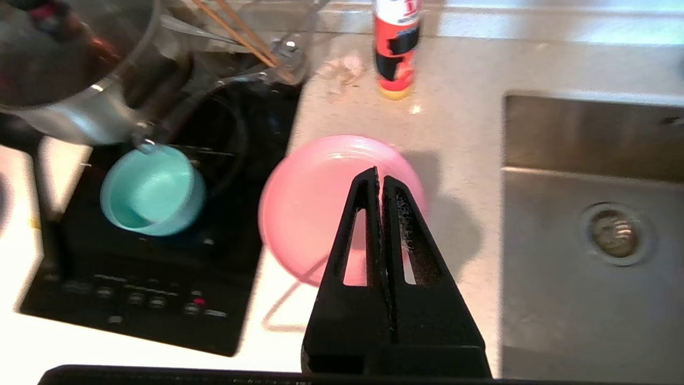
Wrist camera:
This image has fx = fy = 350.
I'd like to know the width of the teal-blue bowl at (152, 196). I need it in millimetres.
122 millimetres
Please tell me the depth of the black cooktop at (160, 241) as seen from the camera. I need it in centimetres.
45.8 centimetres
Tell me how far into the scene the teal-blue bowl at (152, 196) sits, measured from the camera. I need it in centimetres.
46.6 centimetres
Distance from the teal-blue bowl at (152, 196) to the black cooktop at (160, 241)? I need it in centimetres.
6.2 centimetres
